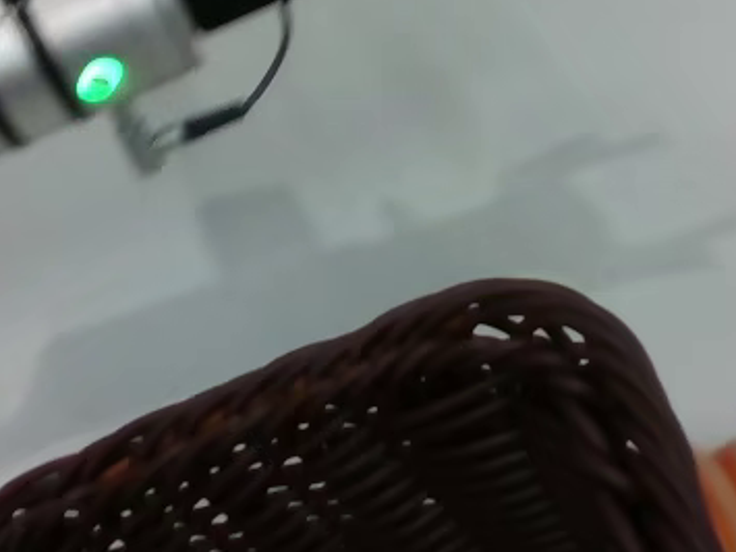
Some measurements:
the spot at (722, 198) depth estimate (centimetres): 61.0
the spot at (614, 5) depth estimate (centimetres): 74.3
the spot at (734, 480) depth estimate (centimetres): 43.5
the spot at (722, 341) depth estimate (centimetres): 54.6
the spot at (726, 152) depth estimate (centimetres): 63.4
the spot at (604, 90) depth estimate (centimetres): 68.0
